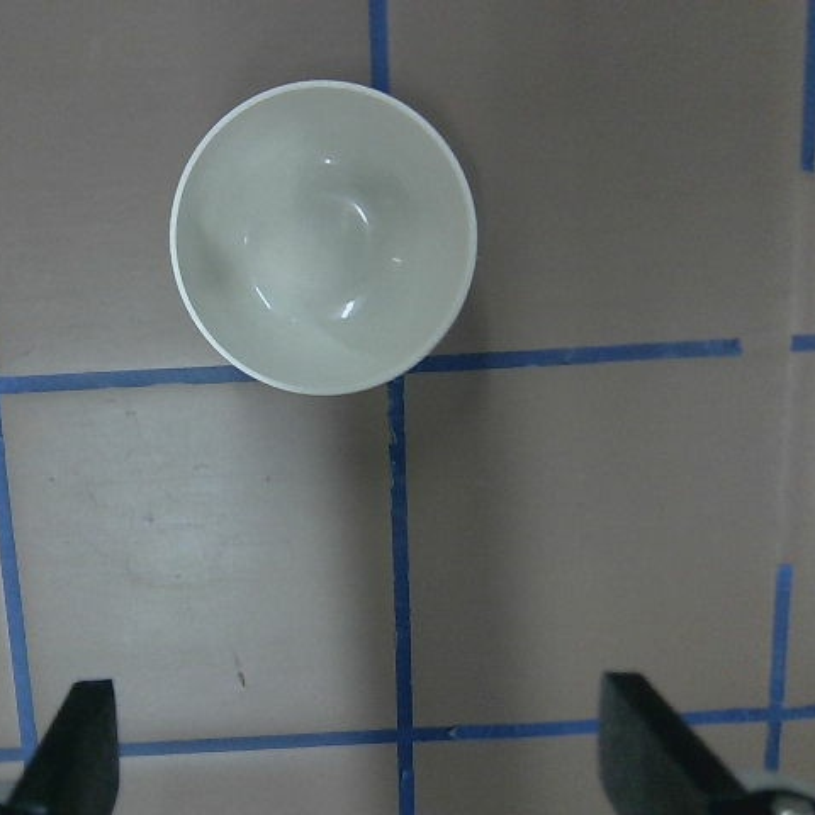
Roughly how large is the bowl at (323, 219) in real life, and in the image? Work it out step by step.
True size ≈ 15.1 cm
Edges: (323, 80), (323, 394)
Apparent size = 394 - 80 = 314 px
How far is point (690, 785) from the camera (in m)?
0.110
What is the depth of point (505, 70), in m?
0.439
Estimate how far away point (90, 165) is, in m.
0.444
